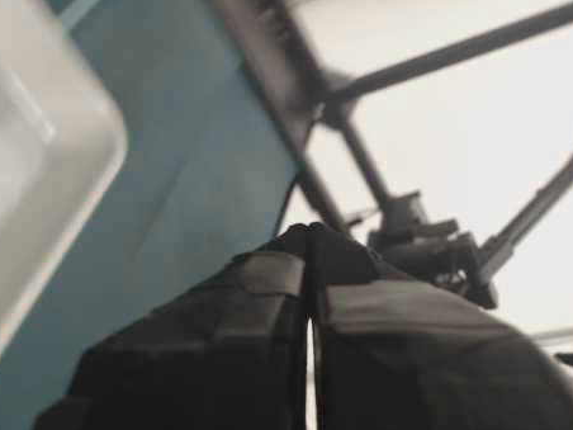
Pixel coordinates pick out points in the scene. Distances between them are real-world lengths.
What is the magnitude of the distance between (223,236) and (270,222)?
0.274 feet

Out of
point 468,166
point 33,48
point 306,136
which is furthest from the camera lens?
point 468,166

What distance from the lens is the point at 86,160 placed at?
468mm

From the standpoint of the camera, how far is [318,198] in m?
0.775

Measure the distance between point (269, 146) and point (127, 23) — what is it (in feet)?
0.638

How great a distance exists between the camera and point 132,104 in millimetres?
552

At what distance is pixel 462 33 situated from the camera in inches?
46.50

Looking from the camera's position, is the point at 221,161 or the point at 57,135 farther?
the point at 221,161

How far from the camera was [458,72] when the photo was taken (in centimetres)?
120.2

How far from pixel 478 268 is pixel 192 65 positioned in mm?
510

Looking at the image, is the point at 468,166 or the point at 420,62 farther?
the point at 468,166

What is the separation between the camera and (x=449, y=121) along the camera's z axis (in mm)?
1247

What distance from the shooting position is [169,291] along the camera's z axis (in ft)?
1.763

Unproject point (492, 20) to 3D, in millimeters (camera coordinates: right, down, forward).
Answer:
(299, -282, 1159)

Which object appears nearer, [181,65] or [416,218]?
[181,65]

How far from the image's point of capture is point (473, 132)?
4.108 ft

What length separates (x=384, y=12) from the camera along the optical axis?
1.178m

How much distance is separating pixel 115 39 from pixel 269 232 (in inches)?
8.45

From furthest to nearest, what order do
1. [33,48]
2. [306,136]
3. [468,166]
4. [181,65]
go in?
[468,166]
[306,136]
[181,65]
[33,48]

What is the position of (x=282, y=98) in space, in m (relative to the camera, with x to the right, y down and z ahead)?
(-0.004, -0.112, 0.771)

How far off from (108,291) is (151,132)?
1.406 ft

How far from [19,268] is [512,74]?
37.41 inches

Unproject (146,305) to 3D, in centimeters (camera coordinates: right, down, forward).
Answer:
(-8.8, 5.7, 51.3)
